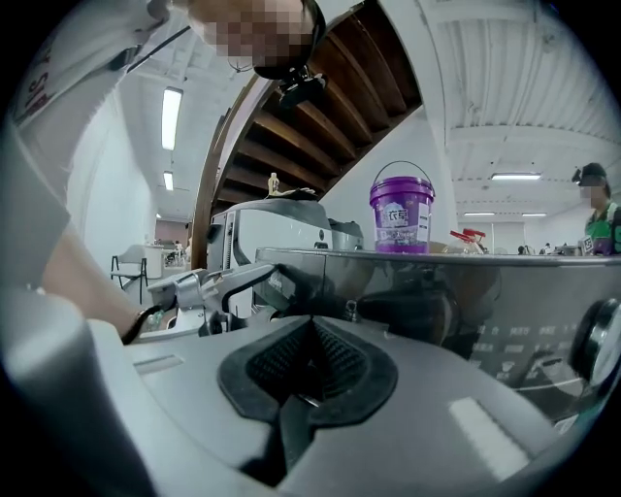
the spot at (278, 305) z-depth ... 21 centimetres.
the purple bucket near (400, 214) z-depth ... 29 centimetres.
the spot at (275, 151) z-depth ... 125 centimetres.
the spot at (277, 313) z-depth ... 21 centimetres.
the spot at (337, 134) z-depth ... 125 centimetres.
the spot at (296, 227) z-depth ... 57 centimetres.
